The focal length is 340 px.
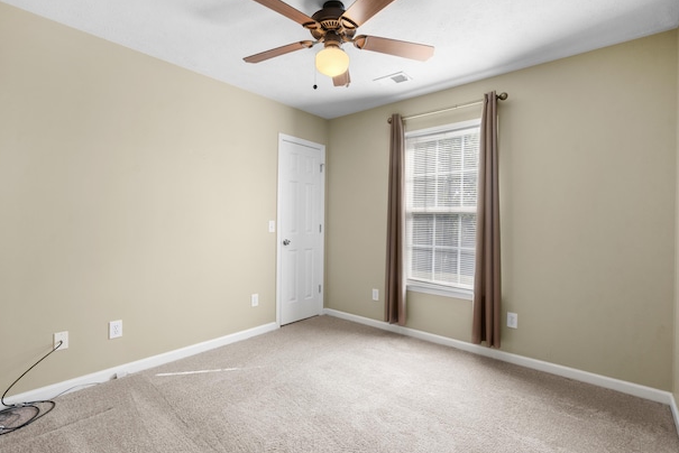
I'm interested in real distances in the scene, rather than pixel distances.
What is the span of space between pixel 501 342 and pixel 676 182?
1.73 meters

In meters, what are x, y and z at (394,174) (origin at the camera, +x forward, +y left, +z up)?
(3.68, -0.60, 0.57)

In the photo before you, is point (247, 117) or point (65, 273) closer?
point (65, 273)

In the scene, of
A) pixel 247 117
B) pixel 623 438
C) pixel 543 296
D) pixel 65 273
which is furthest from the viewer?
pixel 247 117

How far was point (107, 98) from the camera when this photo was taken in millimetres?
2542

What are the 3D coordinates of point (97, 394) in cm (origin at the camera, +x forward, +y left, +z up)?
(234, 168, -116)

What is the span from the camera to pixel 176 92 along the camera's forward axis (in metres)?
2.95

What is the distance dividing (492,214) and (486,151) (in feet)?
1.84

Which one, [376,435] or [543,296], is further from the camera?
[543,296]

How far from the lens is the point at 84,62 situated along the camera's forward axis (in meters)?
2.43

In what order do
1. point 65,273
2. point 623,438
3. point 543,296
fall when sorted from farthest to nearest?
point 543,296 > point 65,273 > point 623,438

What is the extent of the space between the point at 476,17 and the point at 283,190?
2.48 m

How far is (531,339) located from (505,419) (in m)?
0.99

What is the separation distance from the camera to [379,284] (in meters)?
3.93

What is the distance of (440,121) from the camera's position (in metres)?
3.45

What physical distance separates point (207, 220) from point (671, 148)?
11.9ft

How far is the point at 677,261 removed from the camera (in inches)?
87.4

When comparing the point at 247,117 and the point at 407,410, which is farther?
the point at 247,117

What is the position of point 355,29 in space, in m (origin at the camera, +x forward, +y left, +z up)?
(2.09, -0.10, 1.22)

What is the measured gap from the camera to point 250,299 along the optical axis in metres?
3.60

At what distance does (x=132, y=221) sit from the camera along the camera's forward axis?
270cm

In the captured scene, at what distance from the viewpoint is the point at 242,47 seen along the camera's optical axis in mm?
2633

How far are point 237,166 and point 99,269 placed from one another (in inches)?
59.6
